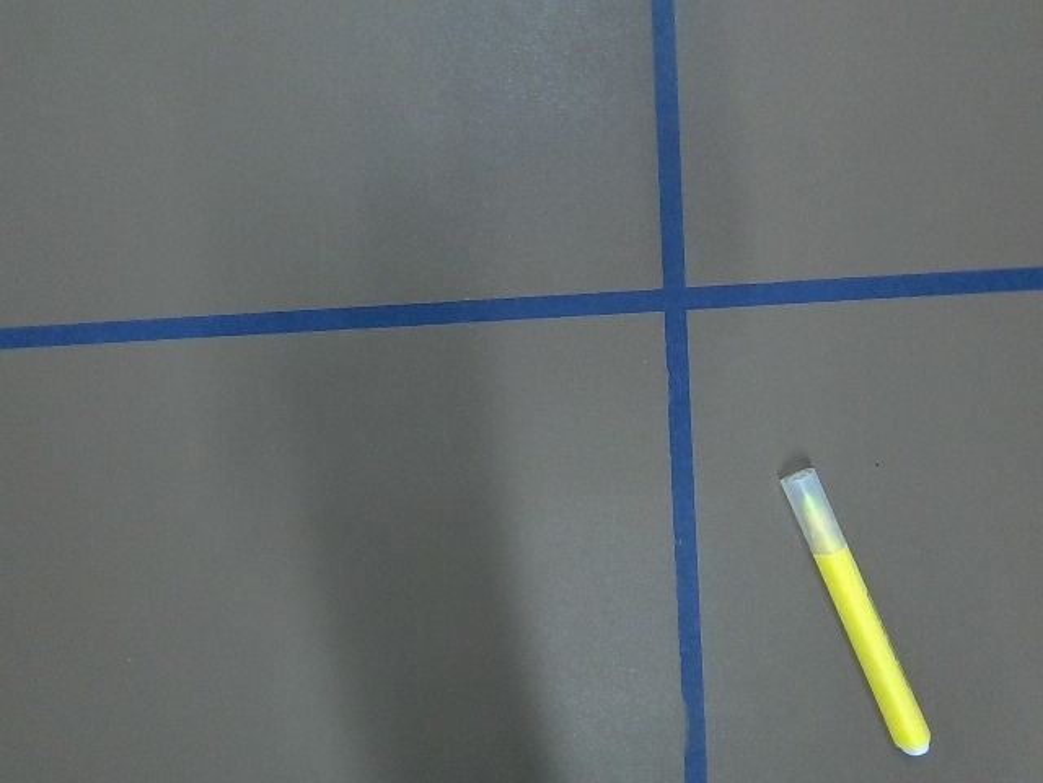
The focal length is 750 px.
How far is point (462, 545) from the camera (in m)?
0.35
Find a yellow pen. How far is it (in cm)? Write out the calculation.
Pixel: (802, 488)
Edge pixels: (796, 471), (919, 754)
Span in pixels = sqrt((919 - 796)^2 + (754 - 471)^2) = 309 px
True span: about 14.0 cm
Distance = focal length * true span / span in pixels = 750 * 14.0 / 309 = 34.0 cm
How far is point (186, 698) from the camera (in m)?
0.36
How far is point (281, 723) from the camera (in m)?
0.36
